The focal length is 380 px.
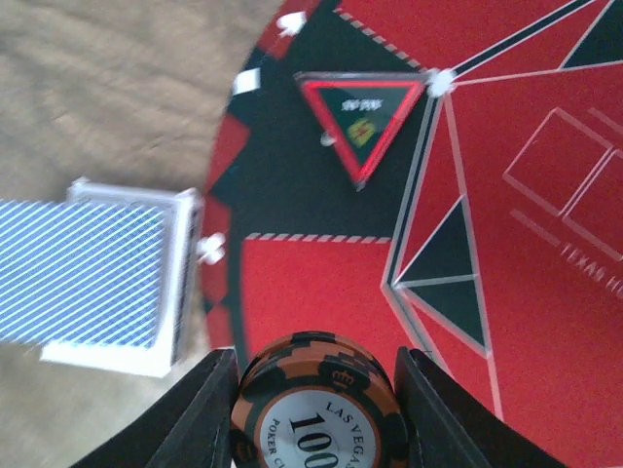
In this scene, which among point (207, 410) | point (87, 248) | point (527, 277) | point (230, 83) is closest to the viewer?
point (207, 410)

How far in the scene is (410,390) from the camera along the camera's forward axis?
0.268 ft

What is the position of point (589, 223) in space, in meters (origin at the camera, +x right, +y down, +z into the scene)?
(0.144, -0.005, 0.193)

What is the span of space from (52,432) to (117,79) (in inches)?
7.86

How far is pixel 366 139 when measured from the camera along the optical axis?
0.655 ft

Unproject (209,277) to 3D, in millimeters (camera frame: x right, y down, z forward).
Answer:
(-53, 23, 203)

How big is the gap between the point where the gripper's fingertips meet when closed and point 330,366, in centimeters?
1.6

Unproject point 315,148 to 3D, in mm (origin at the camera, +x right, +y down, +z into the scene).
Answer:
(3, -46, 205)

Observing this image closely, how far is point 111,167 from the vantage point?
8.42 inches

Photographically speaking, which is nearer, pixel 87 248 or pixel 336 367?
pixel 336 367

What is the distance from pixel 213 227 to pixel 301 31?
119 millimetres

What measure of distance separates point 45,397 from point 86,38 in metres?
0.20

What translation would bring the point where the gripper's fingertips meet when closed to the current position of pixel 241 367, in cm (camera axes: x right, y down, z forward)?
(-3.7, 3.5, 10.3)

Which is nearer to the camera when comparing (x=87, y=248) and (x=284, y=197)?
(x=87, y=248)

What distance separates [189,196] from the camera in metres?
0.19

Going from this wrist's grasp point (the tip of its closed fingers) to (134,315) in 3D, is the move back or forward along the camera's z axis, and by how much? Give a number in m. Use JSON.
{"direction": "forward", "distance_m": 0.071}

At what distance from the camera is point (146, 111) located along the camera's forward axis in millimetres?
215

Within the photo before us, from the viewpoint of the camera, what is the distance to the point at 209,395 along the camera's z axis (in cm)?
7.2

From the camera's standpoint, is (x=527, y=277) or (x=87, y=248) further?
(x=527, y=277)

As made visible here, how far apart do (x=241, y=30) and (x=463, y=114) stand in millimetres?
133

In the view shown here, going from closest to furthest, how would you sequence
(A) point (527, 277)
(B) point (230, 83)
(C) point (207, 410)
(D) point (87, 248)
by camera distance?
(C) point (207, 410) < (D) point (87, 248) < (A) point (527, 277) < (B) point (230, 83)

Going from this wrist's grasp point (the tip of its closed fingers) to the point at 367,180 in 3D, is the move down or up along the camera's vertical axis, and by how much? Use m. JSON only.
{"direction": "up", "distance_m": 0.063}

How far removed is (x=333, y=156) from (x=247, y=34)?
8.7 centimetres

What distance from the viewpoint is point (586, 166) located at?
195 millimetres

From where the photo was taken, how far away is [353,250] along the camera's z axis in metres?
0.20

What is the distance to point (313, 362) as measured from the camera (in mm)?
81

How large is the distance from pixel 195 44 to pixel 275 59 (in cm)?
4.9
